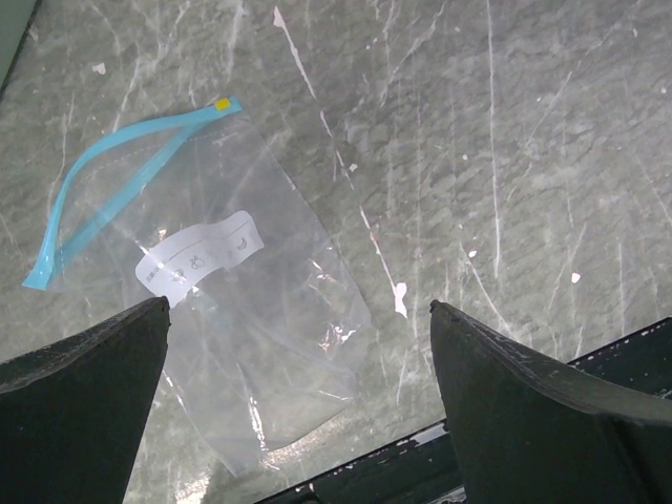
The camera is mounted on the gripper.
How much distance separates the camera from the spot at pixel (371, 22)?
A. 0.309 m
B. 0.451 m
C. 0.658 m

B. 0.451 m

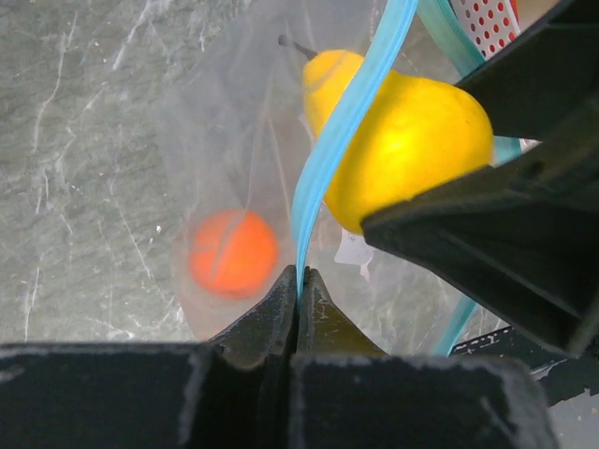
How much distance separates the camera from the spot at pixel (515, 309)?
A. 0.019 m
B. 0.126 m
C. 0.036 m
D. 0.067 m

B. 0.126 m

